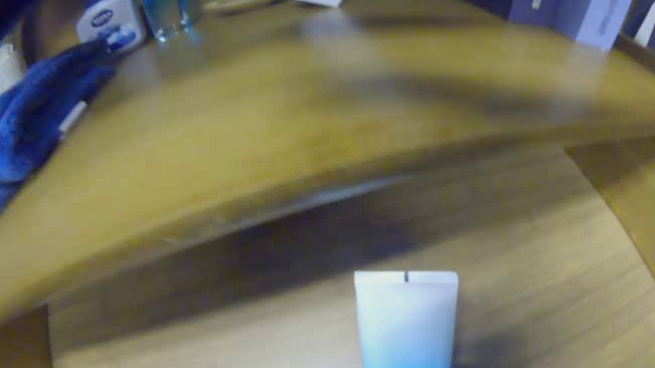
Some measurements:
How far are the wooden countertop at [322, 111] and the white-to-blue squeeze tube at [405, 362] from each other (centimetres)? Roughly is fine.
11

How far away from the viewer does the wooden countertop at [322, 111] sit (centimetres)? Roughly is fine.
11

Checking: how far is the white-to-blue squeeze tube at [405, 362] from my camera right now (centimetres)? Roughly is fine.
10

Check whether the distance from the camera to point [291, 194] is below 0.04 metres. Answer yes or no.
no

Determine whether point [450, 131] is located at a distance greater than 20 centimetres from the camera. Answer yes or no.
no

